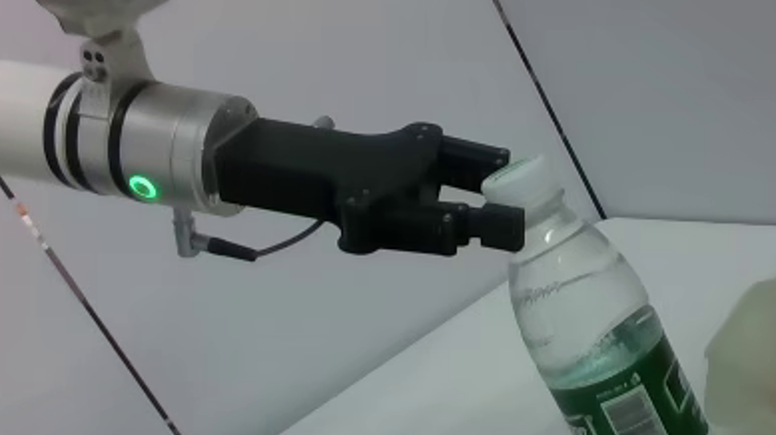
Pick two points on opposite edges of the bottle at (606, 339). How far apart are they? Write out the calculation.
Physical size ~ 5.7 cm
Edges: (542, 372), (656, 315)
Apparent size = sqrt((656 - 542)**2 + (372 - 315)**2) = 127 px
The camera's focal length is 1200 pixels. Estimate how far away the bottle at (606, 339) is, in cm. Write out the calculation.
Depth = focal length * physical size / apparent size = 1200 * 5.7 / 127 = 53.9 cm
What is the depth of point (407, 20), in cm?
97.5
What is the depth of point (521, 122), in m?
1.03
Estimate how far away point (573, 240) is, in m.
0.53
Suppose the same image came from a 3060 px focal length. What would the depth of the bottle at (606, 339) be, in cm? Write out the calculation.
Depth = focal length * physical size / apparent size = 3060 * 5.7 / 127 = 137.3 cm
